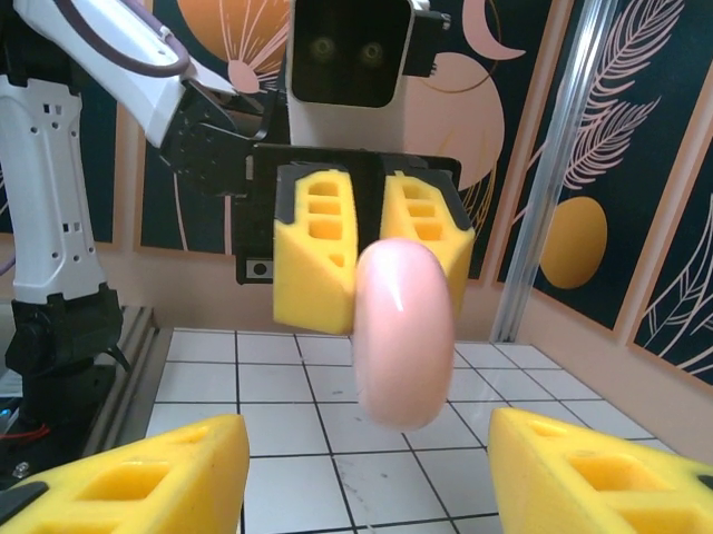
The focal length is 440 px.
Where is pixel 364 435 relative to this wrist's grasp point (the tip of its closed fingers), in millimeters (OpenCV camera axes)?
(9, 167, 445)

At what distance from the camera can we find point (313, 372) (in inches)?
26.01

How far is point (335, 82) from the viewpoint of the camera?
16.4cm

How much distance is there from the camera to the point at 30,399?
1.419ft

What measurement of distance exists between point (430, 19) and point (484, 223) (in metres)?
0.775

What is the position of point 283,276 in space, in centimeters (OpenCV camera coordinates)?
(-2.2, 0.1, 13.5)

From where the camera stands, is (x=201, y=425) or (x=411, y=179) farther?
(x=411, y=179)

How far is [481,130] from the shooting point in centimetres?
83.7

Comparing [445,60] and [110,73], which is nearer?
[110,73]

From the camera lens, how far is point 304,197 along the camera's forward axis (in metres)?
0.148

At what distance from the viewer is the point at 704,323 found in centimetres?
60.2

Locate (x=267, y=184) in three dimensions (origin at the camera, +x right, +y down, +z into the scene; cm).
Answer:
(-3.7, -3.6, 18.3)

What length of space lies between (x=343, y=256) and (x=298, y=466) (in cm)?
40.5

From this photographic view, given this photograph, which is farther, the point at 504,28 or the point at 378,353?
the point at 504,28

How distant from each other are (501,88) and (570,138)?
0.568 ft

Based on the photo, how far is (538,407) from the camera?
67.5 centimetres

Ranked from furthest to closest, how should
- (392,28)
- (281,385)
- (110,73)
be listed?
1. (281,385)
2. (110,73)
3. (392,28)

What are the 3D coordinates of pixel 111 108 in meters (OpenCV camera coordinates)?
(-0.372, -0.249, 0.664)

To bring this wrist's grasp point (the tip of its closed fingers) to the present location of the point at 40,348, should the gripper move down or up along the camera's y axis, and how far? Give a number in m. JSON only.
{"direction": "down", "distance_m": 0.036}

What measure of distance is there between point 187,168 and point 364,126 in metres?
0.155

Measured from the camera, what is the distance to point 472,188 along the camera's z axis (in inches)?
34.23

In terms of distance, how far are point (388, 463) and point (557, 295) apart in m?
0.543

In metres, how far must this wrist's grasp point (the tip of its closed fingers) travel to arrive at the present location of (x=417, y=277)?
0.037

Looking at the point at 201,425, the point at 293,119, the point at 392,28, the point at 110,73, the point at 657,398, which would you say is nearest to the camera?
the point at 201,425

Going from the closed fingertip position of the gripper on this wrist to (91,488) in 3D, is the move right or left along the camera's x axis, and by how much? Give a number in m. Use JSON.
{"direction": "left", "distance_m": 0.042}

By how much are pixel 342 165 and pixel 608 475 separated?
146 mm

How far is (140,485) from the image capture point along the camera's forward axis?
7.2 cm
